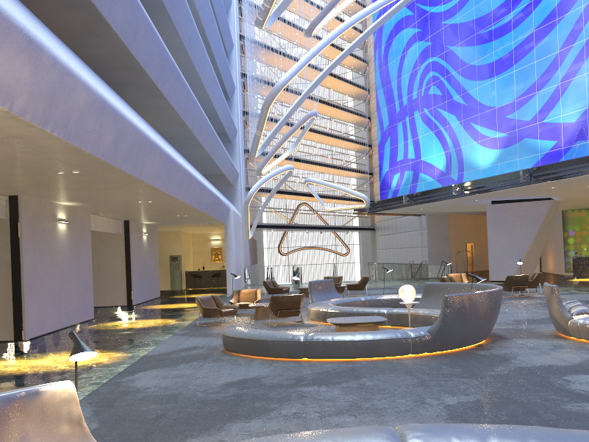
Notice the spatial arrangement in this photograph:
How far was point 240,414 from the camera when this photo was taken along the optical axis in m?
7.16

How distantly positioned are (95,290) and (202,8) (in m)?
11.8

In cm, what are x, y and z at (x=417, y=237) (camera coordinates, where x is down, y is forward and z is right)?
(126, 4822, 911)

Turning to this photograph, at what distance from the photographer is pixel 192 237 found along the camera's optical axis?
4309cm

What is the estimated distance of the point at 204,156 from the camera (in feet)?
104

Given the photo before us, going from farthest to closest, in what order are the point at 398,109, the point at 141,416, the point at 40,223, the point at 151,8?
the point at 398,109 > the point at 151,8 > the point at 40,223 > the point at 141,416

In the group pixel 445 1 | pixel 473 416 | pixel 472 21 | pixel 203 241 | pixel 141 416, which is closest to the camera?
pixel 473 416

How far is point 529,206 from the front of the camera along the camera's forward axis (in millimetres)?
32343

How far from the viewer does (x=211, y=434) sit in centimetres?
639

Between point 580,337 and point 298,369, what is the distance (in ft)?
17.1

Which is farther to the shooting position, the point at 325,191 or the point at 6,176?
the point at 325,191

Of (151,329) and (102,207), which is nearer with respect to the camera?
(151,329)

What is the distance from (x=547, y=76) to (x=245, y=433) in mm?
24151

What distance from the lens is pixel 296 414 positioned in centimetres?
704

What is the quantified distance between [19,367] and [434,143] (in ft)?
90.2

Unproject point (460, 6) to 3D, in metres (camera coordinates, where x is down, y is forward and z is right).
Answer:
(-10.55, 32.45, 8.18)

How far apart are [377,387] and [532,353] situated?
3.48 meters

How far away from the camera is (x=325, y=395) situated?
26.1 feet

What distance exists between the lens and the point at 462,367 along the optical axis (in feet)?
30.9

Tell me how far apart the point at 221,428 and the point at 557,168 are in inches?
805

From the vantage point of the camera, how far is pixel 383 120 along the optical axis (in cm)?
4090

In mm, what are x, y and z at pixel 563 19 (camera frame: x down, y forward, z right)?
(-7829, 25585, 10476)

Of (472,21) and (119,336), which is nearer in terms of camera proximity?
(119,336)
